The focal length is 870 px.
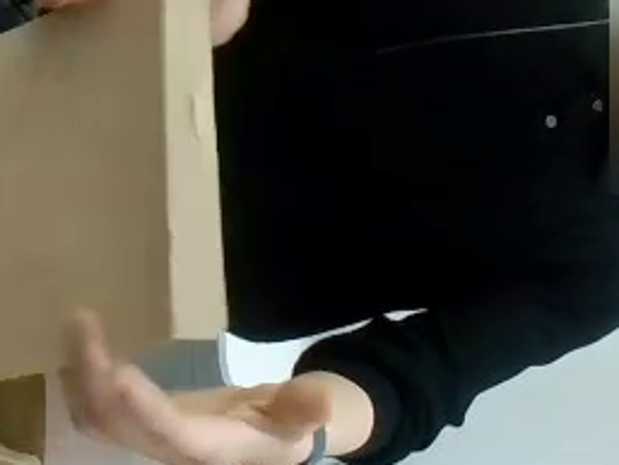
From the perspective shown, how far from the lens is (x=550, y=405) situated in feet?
13.05

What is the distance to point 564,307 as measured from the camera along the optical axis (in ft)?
2.64

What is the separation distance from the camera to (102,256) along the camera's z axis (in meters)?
0.41

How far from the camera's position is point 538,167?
2.530 feet

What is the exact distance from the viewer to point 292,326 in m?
0.94

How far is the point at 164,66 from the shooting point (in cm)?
43.9

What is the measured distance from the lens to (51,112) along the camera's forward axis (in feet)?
1.51

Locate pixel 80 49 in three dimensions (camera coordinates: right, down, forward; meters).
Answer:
(-0.126, -0.104, 0.472)

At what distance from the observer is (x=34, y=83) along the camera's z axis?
47.7 cm

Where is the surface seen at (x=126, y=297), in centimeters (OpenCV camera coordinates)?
(-8.5, 3.0, 39.8)

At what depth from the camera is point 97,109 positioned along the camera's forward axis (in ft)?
1.47

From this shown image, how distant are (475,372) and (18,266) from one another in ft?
1.54

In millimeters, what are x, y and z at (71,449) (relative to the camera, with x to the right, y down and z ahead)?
(-229, 209, 802)
